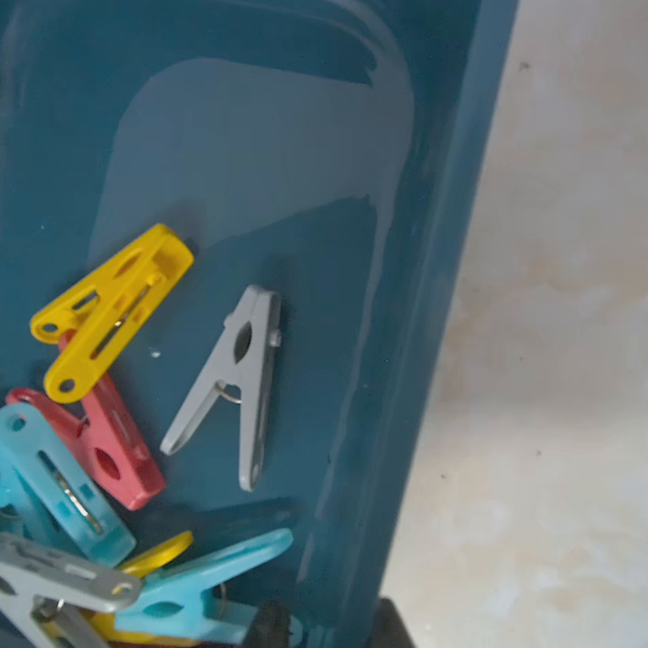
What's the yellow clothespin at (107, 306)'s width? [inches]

Around 1.0 in

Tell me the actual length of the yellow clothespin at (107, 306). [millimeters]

Around 57 mm

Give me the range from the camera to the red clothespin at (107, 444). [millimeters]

Around 152 mm

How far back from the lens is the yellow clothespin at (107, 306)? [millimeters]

Around 146 mm

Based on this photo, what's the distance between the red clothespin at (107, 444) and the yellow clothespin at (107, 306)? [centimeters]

Around 4.2 cm

